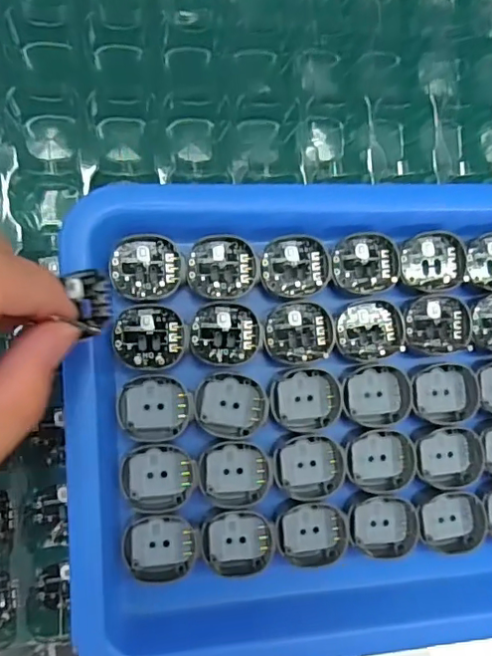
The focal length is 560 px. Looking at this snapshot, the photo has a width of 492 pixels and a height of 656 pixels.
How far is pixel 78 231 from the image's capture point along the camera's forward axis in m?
0.20

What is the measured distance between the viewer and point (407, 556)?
0.756 ft

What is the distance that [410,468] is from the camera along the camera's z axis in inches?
9.17

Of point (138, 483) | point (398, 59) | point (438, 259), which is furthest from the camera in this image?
point (398, 59)

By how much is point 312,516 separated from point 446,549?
0.196 ft

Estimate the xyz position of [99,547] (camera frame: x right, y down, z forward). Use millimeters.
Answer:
(-51, 77, 193)

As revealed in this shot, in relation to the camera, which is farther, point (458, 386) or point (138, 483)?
point (458, 386)

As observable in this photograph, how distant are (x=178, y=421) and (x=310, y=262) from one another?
83mm

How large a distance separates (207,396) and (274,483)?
44 mm

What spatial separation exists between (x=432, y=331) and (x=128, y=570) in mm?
154

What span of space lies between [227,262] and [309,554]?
0.12 m

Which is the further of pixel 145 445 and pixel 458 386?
pixel 458 386

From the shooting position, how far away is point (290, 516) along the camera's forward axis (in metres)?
0.22

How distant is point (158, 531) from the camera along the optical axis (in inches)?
8.36

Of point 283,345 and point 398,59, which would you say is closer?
point 283,345

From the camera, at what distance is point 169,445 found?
0.708ft

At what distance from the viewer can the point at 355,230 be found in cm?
23.3

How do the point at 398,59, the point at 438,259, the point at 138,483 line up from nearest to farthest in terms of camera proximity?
the point at 138,483 → the point at 438,259 → the point at 398,59

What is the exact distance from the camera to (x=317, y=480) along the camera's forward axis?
22.5 cm

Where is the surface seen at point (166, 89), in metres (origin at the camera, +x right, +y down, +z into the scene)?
(-0.037, -0.111, 0.262)

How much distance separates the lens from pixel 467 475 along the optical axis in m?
0.24

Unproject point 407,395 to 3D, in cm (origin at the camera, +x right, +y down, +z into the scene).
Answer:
(6.7, 2.8, 23.5)

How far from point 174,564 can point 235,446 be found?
50 mm
